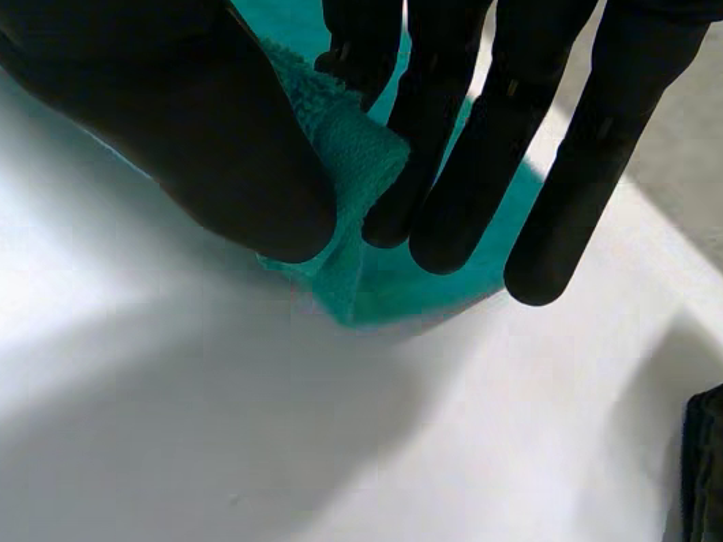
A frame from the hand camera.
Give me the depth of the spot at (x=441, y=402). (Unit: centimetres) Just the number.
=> 20.6
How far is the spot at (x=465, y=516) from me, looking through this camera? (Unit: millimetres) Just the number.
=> 179
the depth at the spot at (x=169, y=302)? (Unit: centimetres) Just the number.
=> 17.1
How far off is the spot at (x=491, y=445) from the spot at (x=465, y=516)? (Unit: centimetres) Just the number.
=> 3.5
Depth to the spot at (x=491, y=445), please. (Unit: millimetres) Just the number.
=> 206
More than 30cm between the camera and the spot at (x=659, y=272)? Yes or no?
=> Yes
